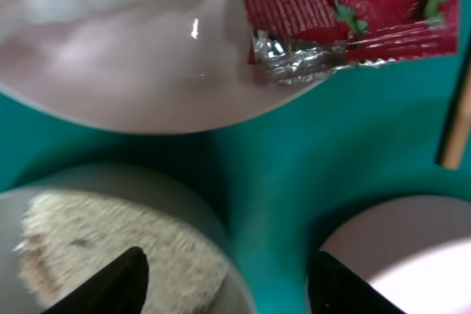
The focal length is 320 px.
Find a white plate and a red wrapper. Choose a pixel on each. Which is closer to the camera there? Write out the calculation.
White plate: pixel (141, 70), depth ≈ 11.8 cm
Red wrapper: pixel (387, 17), depth ≈ 8.6 cm
Depths: 8.6 < 11.8
Closer: red wrapper
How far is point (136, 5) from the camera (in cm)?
11.2
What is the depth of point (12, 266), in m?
0.145
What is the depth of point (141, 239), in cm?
14.1
